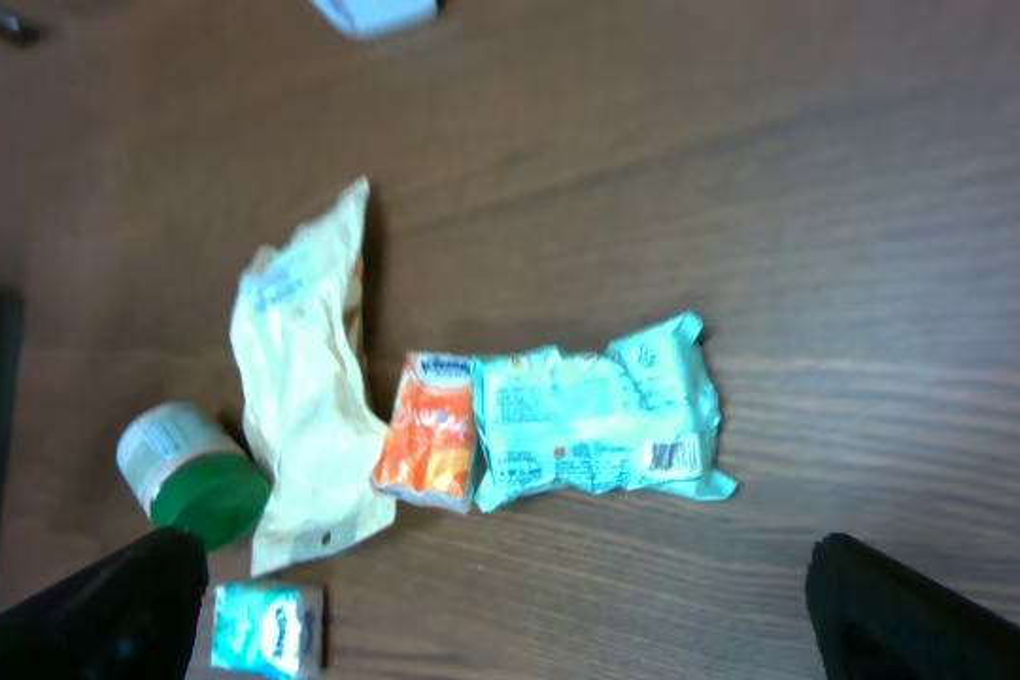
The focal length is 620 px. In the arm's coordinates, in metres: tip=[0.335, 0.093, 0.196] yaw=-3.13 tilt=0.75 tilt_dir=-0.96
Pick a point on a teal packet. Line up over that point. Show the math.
Teal packet: pixel (595, 422)
Going straight down, the gripper lands at: (732, 486)
Offset right in the image ≈ -0.057 m
Offset up in the image ≈ 0.028 m
Image right, in the arm's axes = (cos(yaw), sin(yaw)) = (cos(-3.13), sin(-3.13)) = (-1.000, -0.012)
Image up, in the arm's axes = (-sin(yaw), cos(yaw)) = (0.012, -1.000)
Move = offset right × image right + offset up × image up = -0.057 × (-1.000, -0.012) + 0.028 × (0.012, -1.000) = (0.057, -0.027) m
Target = tip + move = (0.335, 0.093) + (0.057, -0.027) = (0.392, 0.066) m
Distance to move = √(0.057² + (-0.027)²) = 0.063 m
Lined up before moving (within 0.02 m)? 0.063 ≥ 0.02, so no
